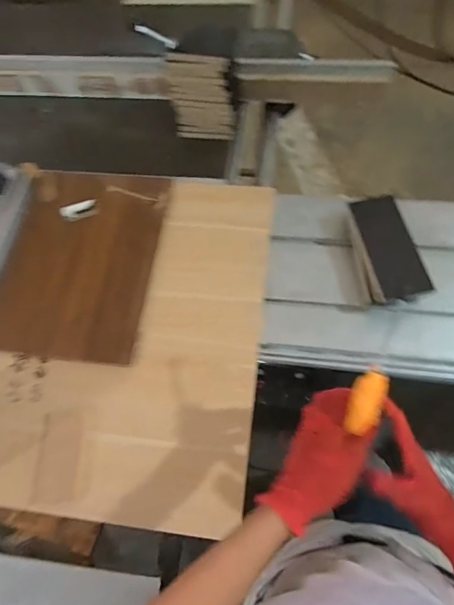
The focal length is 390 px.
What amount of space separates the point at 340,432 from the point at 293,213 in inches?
19.88

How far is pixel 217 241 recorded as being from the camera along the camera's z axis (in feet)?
2.588

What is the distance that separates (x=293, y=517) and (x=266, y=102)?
1.005 meters

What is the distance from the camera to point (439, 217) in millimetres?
817

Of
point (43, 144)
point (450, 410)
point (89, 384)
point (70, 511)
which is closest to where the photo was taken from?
point (70, 511)

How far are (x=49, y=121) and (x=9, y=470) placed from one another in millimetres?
859

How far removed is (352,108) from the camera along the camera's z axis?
195.1 cm

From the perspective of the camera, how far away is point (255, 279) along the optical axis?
776mm

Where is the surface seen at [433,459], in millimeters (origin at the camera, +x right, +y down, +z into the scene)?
(713, 542, 1315)

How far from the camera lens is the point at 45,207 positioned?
33.57 inches

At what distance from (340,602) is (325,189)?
194.3cm

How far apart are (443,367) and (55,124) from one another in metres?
1.089

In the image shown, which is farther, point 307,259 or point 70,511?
point 307,259

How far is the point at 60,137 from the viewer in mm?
1050

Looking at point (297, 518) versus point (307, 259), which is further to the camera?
point (307, 259)

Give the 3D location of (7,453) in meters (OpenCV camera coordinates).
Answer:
(-0.365, 0.251, 0.640)

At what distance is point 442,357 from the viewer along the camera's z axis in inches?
27.79

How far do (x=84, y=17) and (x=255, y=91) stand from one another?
1448mm

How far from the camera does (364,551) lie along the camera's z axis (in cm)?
43.8

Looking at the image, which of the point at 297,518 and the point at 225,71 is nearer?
the point at 297,518

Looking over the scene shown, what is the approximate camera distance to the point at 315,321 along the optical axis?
747 mm

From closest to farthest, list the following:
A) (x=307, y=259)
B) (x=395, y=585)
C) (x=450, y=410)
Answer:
(x=395, y=585)
(x=307, y=259)
(x=450, y=410)

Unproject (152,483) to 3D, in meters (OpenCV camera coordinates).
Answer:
(-0.121, 0.296, 0.627)
